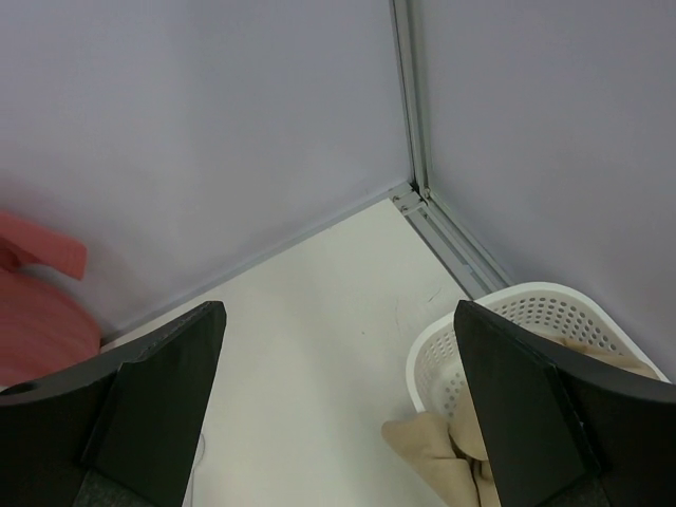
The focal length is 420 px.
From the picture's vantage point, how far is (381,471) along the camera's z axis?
50.1cm

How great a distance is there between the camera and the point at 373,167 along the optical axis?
712mm

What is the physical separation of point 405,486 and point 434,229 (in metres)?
0.397

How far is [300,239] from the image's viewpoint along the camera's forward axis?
738 millimetres

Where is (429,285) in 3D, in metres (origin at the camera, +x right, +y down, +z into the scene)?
(0.132, 0.042, 0.630)

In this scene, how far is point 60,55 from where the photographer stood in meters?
0.419

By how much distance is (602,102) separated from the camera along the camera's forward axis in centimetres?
34.4

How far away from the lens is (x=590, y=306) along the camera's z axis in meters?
0.469

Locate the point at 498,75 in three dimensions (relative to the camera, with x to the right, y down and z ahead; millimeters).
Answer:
(170, -199, 449)

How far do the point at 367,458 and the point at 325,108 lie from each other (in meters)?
0.475

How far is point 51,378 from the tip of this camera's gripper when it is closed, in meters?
0.087

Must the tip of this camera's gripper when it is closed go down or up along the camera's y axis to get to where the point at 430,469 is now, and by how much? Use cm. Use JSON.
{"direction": "down", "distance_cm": 19.6}

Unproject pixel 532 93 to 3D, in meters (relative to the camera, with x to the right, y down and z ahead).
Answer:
(0.192, -0.166, 0.414)

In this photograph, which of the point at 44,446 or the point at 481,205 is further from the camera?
the point at 481,205

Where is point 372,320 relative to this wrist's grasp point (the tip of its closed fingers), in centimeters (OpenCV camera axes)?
(4.7, 7.4, 46.9)

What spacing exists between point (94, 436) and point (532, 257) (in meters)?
0.579

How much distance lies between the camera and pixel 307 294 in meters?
0.669

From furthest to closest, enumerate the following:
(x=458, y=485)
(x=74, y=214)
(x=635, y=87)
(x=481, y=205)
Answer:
(x=481, y=205) > (x=74, y=214) > (x=458, y=485) > (x=635, y=87)

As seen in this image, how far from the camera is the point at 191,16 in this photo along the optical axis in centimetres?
44.4

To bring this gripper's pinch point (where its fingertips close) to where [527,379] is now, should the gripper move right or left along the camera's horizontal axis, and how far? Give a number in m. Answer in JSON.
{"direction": "right", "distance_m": 0.044}

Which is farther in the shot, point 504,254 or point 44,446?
point 504,254

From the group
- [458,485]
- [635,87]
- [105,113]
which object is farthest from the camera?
[105,113]

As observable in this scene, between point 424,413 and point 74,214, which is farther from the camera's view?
point 74,214

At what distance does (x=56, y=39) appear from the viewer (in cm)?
40.9

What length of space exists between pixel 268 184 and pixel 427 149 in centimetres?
27.5

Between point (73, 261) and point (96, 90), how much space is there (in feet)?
0.702

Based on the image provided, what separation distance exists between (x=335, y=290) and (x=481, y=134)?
0.313 m
